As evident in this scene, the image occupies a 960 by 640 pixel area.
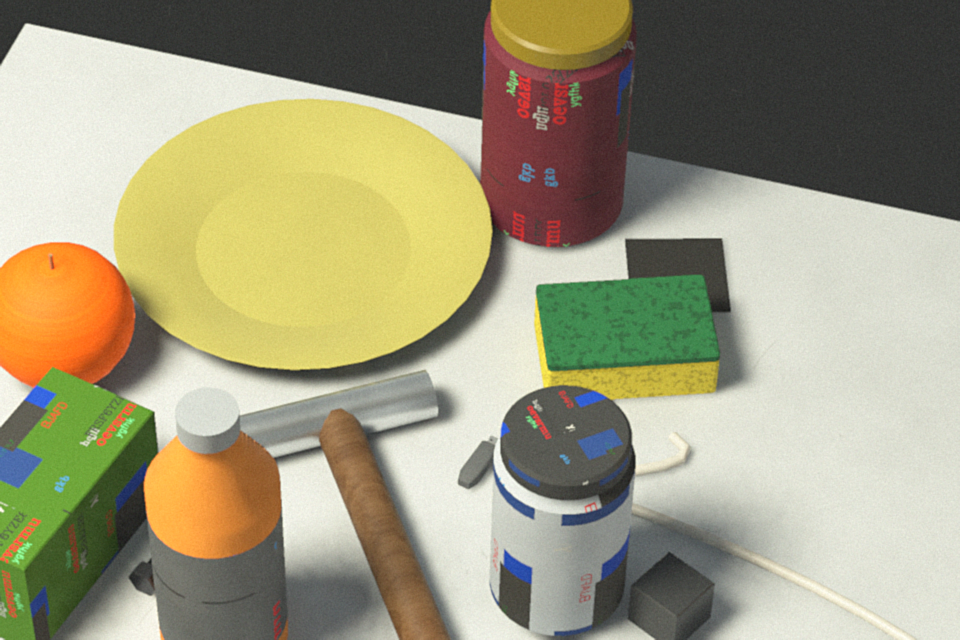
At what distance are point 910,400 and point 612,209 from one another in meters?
0.206

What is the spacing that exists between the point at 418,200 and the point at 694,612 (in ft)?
1.105

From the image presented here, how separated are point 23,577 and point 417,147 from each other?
1.334 feet

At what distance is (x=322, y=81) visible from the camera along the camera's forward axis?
9.634 feet

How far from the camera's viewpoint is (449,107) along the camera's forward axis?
114.72 inches

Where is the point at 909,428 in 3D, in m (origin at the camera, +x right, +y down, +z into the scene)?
(0.235, 0.059, 1.564)

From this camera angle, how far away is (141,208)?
1.644m

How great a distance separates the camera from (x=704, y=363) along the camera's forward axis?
155.8 cm

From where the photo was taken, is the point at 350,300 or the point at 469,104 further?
the point at 469,104

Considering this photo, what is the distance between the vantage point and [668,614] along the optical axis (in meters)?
1.440

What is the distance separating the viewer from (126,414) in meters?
1.465

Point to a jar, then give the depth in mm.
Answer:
(556, 117), 1568 mm

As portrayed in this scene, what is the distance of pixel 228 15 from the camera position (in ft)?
9.851

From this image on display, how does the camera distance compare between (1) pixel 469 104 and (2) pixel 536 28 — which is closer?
(2) pixel 536 28

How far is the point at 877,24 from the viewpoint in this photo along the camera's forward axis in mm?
3013

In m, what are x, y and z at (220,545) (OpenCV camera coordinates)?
(-0.123, 0.107, 1.357)

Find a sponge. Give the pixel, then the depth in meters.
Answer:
(628,336), 1.561 meters

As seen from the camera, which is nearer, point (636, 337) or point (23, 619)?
point (23, 619)

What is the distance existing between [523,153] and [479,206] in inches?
2.49
